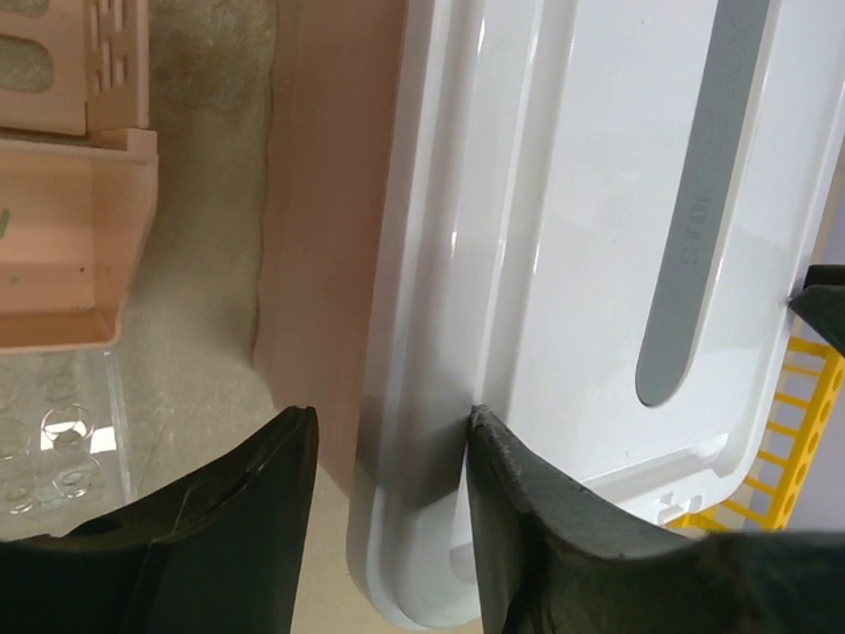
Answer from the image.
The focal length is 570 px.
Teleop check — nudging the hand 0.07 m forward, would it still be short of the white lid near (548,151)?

no

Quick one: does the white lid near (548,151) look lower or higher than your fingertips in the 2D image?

higher

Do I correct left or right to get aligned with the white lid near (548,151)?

right

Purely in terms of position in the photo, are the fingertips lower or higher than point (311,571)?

higher

